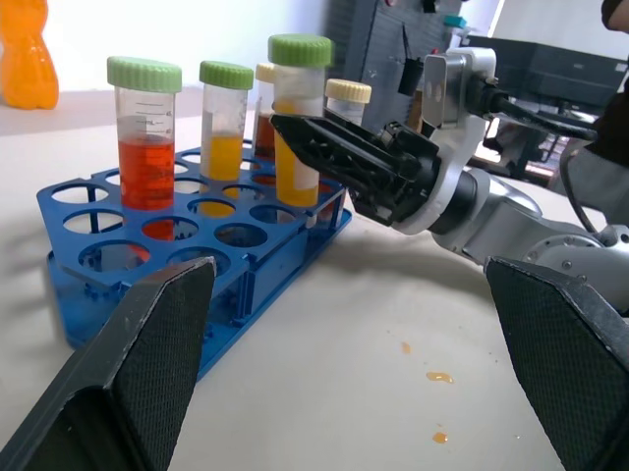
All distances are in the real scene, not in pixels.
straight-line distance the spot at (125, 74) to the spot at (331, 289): 0.170 m
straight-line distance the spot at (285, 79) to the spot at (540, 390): 0.202 m
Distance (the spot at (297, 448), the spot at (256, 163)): 0.236 m
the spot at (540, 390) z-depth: 0.078 m
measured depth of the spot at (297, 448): 0.153 m
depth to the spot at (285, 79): 0.225 m
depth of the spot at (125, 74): 0.184 m
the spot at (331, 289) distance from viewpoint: 0.259 m
